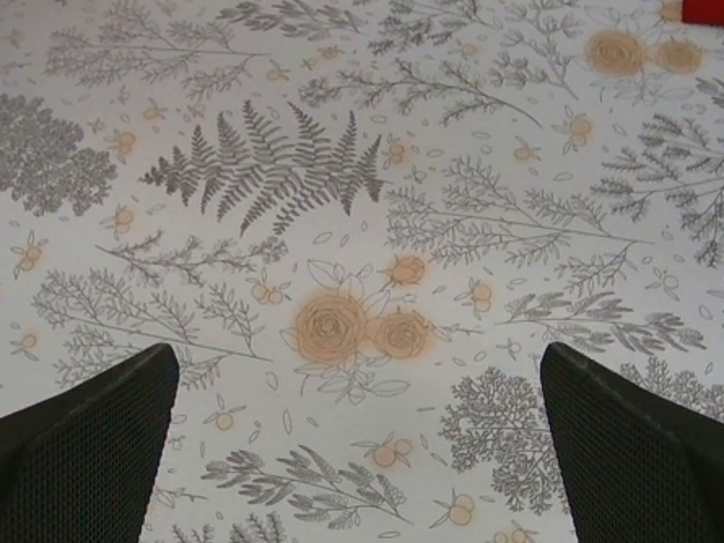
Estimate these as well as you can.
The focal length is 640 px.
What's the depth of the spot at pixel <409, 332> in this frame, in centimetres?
About 35.9 centimetres
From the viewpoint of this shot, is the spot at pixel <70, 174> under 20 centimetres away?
No
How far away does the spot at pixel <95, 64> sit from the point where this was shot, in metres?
About 0.457 metres
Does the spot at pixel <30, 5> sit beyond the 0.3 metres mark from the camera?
Yes
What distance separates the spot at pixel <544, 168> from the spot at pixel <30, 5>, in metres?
About 0.403 metres
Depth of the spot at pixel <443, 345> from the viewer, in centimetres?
About 35.5 centimetres
